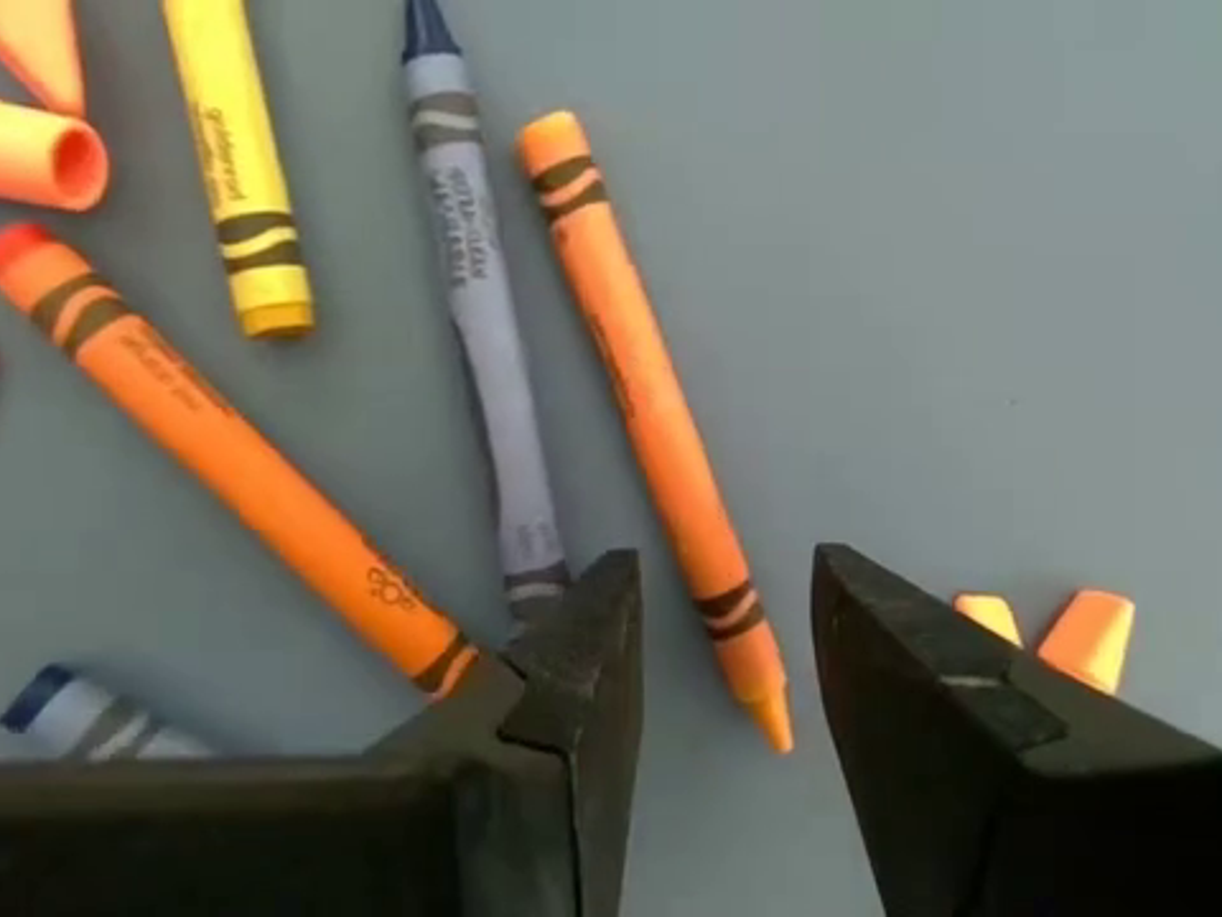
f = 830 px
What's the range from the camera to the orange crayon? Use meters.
~0.110 metres

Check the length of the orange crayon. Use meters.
~0.094 metres

